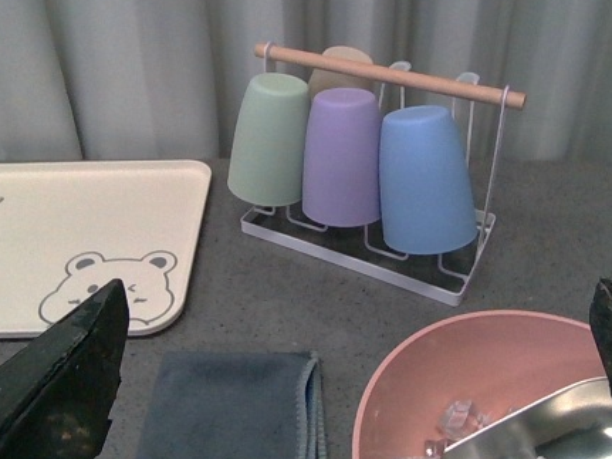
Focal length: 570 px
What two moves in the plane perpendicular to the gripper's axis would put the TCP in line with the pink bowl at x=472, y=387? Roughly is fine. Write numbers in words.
Right by ninety-seven millimetres, down by two hundred twenty-three millimetres.
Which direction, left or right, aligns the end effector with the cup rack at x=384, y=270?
Right.
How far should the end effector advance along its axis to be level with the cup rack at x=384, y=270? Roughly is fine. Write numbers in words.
Three hundred nineteen millimetres.
